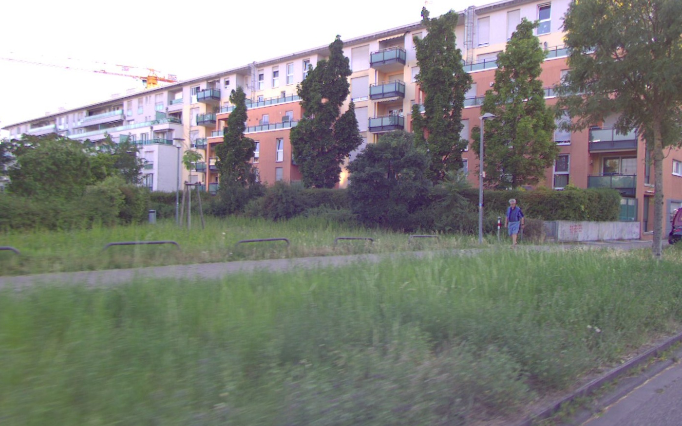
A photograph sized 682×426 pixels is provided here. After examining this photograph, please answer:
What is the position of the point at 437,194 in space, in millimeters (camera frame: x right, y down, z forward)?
(4978, -905, 25268)

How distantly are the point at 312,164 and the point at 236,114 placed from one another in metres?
11.9

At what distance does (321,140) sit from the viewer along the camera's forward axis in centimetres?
3536

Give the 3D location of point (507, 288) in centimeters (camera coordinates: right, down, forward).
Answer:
(207, 91, 610)

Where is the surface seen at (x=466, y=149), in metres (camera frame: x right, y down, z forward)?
(7.66, -3.76, 29.82)

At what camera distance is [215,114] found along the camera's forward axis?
180 feet

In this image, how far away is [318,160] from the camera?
3531 centimetres

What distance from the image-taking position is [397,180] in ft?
73.8

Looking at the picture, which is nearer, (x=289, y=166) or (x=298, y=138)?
(x=298, y=138)

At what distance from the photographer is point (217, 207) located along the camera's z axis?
3290cm

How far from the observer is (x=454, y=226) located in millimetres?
21918

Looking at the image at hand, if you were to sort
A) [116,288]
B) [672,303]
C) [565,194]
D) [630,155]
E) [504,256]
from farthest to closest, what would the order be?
[630,155] → [565,194] → [504,256] → [672,303] → [116,288]

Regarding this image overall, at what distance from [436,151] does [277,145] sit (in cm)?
2217

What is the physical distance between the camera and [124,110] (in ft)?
237

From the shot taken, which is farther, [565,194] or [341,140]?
[341,140]

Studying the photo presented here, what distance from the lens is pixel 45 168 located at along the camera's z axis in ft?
53.3

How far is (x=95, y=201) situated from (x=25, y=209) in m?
4.07

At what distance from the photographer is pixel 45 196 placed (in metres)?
16.4

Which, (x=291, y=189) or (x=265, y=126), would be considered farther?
(x=265, y=126)

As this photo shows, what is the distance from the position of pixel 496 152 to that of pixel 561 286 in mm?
20860

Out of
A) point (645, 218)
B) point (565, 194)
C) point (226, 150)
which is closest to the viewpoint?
point (565, 194)

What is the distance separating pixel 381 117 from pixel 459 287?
37379 mm

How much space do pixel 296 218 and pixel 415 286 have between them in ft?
60.0
